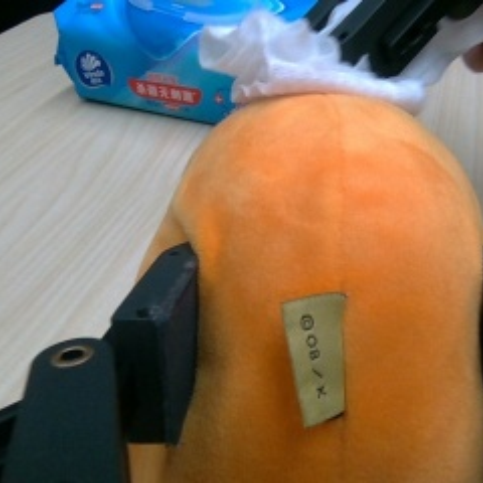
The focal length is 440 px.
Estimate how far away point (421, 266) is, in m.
0.075
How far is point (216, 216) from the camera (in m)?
0.081
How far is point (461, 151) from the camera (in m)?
0.298
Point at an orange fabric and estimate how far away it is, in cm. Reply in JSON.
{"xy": [325, 206], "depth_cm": 7.4}
